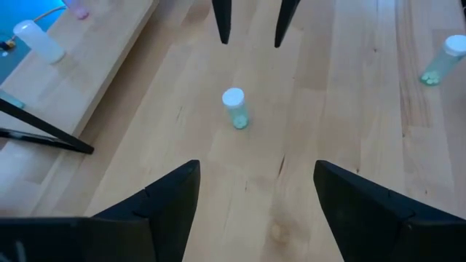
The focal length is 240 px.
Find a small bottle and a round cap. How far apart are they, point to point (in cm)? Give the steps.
Small bottle: at (234, 94), depth ~ 28.5 cm
Round cap: at (455, 42), depth ~ 26.7 cm
Difference across the image ~ 26.0 cm
Depth difference = 28.5 - 26.7 = 1.8 cm
Distance = sqrt(difference across the image**2 + depth difference**2) = sqrt(26.0**2 + 1.8**2) = 26.1 cm
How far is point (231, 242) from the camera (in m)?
0.263
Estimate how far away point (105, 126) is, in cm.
37.3
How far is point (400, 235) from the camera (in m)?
0.057
